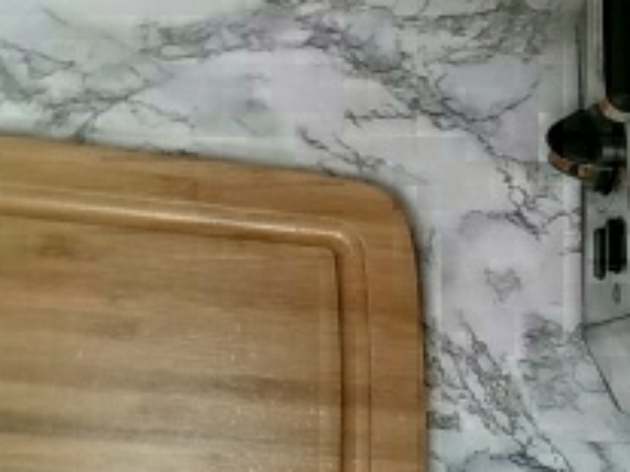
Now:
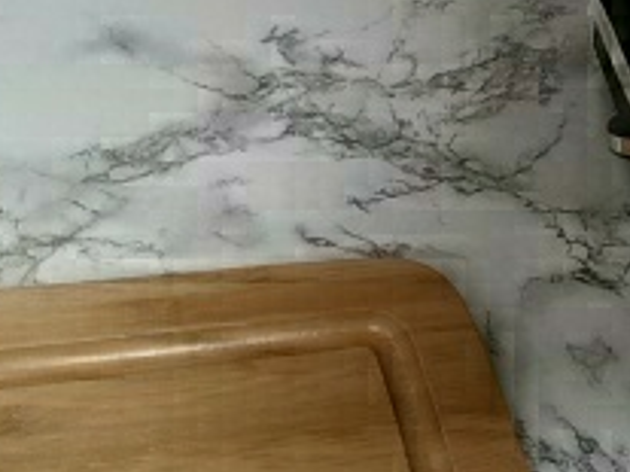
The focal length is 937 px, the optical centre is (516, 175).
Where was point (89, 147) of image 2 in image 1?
[149, 23]
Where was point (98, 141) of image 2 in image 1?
[157, 19]
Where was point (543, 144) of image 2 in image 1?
[514, 98]
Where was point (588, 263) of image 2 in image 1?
[522, 208]
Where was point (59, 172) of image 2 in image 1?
[122, 39]
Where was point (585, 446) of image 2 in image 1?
[477, 347]
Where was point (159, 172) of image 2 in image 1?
[201, 56]
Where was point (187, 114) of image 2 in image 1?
[231, 8]
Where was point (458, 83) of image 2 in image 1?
[458, 27]
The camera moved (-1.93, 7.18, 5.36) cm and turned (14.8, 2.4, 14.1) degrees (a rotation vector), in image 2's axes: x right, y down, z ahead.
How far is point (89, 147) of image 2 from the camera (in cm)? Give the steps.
Match in image 1: (149, 23)
Lens distortion: small
With the camera's turn undone = (149, 23) rotated by (-14.8, -2.4, -14.1) degrees = (105, 365)
Shift in y = 365 - 147 = 218 px
Pixels from centre = 365 - 175 = 190 px
Depth = (focal length * move down - pixels from centre * move ahead) / shift = (937 * 7.18 - 190 * 5.36) / 218 = (6727.66 - 1018.4) / 218 = 5709.26 / 218 = 26.2 cm
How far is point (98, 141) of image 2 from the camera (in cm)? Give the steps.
Match in image 1: (157, 19)
Lens distortion: small
With the camera's turn undone = (157, 19) rotated by (-14.8, -2.4, -14.1) degrees = (112, 359)
Shift in y = 359 - 141 = 218 px
Pixels from centre = 359 - 175 = 184 px
Depth = (focal length * move down - pixels from centre * move ahead) / shift = (937 * 7.18 - 184 * 5.36) / 218 = (6727.66 - 986.24) / 218 = 5741.42 / 218 = 26.3 cm
